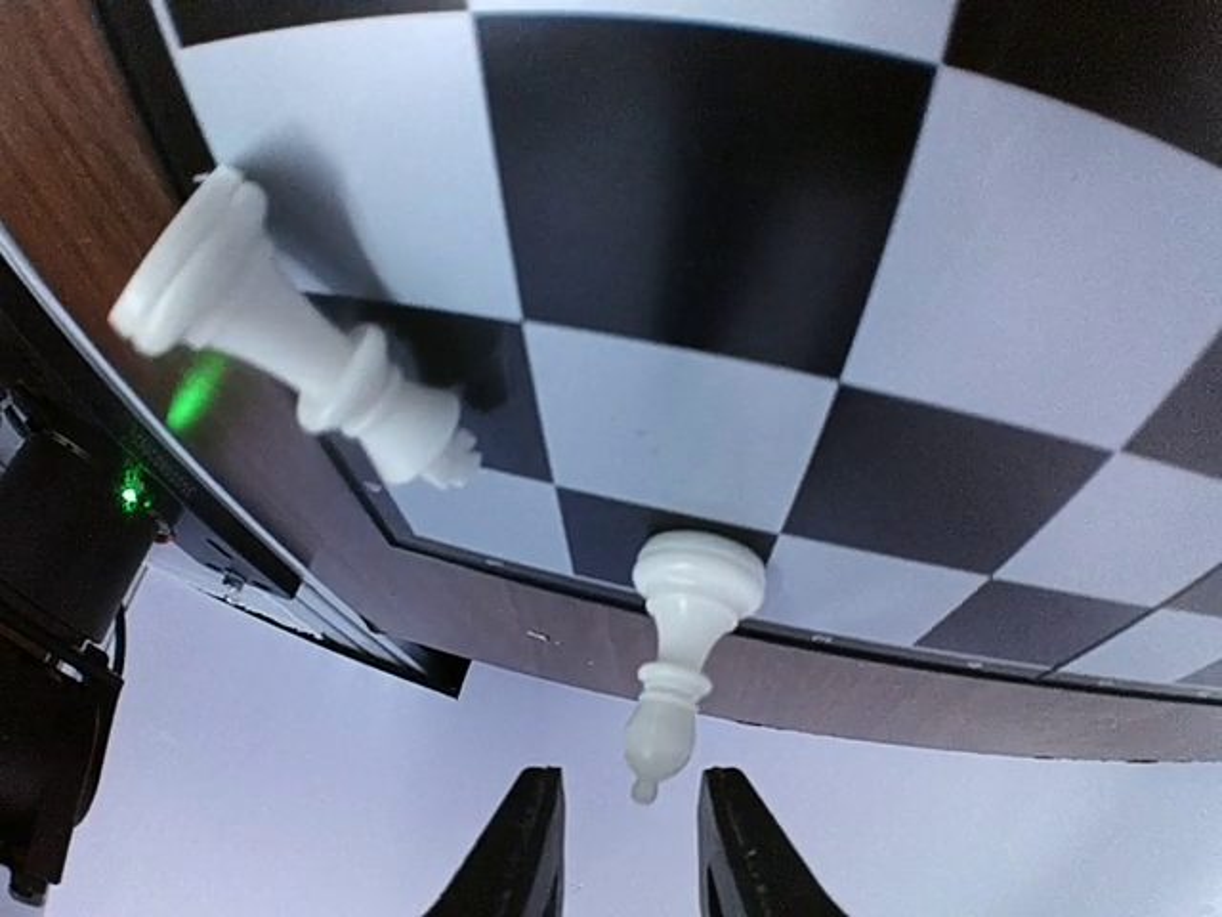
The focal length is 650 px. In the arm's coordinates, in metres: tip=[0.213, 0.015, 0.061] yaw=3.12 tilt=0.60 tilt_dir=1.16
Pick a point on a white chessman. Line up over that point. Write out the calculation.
White chessman: pixel (210, 287)
Going straight down, the gripper lands at: (682, 597)
Error right in the image ≈ -0.047 m
Error up in the image ≈ 0.074 m
Image right, in the arm's axes = (cos(yaw), sin(yaw)) = (cos(3.12), sin(3.12)) = (-1.000, 0.022)
Image up, in the arm's axes = (-sin(yaw), cos(yaw)) = (-0.022, -1.000)
Move = error right × image right + error up × image up = -0.047 × (-1.000, 0.022) + 0.074 × (-0.022, -1.000) = (0.045, -0.075) m
Goal = tip + move = (0.213, 0.015) + (0.045, -0.075) = (0.258, -0.060) m
Distance to move = √(0.045² + (-0.075)²) = 0.087 m
Already lined up (within 0.02 m)? 0.087 ≥ 0.02, so no
